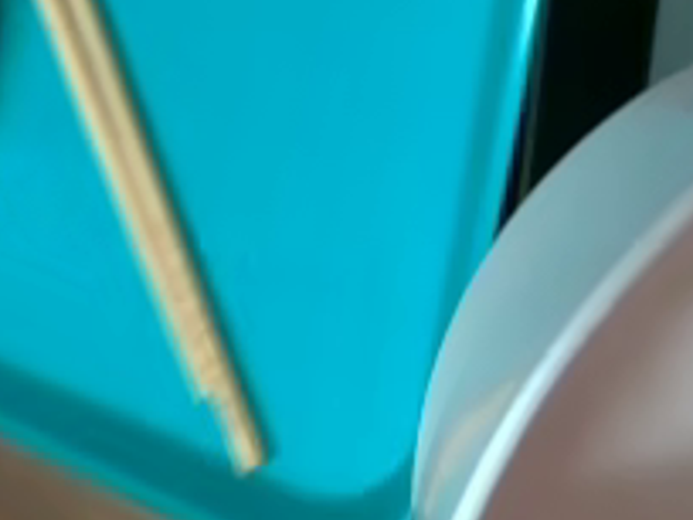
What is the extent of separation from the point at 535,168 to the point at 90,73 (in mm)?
146

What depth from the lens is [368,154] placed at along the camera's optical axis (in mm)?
270

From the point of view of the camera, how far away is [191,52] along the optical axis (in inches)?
11.48

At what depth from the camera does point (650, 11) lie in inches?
8.82

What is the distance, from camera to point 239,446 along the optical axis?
0.302m

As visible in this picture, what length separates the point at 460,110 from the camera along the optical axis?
25.5 centimetres

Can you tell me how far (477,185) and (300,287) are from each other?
0.058 m

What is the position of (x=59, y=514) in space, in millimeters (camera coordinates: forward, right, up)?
(355, -89, -79)

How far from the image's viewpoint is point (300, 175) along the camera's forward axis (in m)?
0.281

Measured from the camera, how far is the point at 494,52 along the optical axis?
0.811 ft

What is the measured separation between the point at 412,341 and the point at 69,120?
12.1 centimetres

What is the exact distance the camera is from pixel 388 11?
0.259 metres

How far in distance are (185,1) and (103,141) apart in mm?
45

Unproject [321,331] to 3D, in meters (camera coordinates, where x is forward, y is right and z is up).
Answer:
(0.287, -0.006, -0.018)

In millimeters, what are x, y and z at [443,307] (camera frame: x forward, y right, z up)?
(267, 24, -11)

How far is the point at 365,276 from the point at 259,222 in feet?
0.110

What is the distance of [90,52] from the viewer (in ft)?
0.993
